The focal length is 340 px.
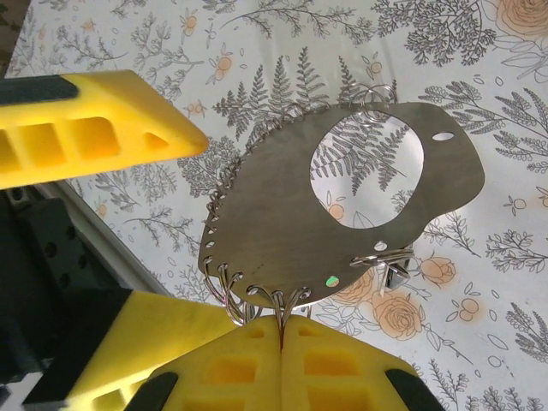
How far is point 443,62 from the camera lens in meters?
0.203

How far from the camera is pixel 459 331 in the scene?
196mm

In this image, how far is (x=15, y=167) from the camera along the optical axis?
0.084 m

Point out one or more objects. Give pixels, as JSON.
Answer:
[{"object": "keyring", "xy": [282, 223]}]

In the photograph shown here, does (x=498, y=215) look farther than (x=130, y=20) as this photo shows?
No

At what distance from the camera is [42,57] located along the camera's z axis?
0.400 metres

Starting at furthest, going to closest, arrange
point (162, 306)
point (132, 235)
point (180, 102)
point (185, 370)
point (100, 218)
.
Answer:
point (100, 218) > point (132, 235) > point (180, 102) > point (162, 306) > point (185, 370)

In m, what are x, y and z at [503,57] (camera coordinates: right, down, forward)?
(0.130, -0.085, 0.190)

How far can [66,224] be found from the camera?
144 mm

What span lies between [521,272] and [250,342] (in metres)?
0.179

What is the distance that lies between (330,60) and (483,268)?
16.7 centimetres

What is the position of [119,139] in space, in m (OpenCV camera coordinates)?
(-0.043, -0.018, 0.091)

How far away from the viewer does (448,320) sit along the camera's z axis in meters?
0.199

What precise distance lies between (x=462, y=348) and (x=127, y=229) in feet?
0.962

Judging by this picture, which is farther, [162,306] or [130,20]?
[130,20]

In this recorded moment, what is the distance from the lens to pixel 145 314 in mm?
144

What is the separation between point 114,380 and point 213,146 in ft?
0.652

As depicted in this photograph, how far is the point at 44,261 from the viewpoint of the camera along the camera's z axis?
0.132 meters
